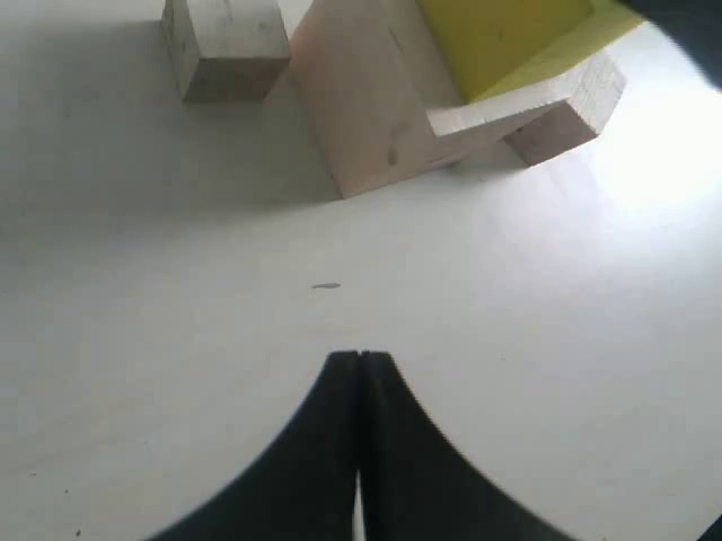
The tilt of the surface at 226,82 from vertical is 1°.
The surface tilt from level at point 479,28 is 89°.
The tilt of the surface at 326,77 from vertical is 0°.
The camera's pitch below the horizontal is 61°.
